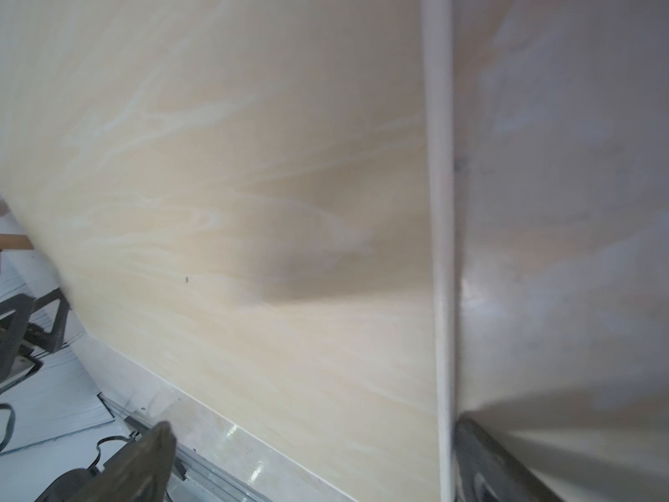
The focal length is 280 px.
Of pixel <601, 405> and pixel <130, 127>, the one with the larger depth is pixel <130, 127>.
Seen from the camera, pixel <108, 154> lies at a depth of 13 centimetres.
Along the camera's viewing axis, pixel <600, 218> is 5 centimetres out.
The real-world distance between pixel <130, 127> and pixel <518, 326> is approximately 14 centimetres.
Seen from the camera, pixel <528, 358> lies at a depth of 7 centimetres.
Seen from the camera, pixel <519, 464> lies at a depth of 7 centimetres.
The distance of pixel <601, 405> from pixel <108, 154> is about 19 centimetres.
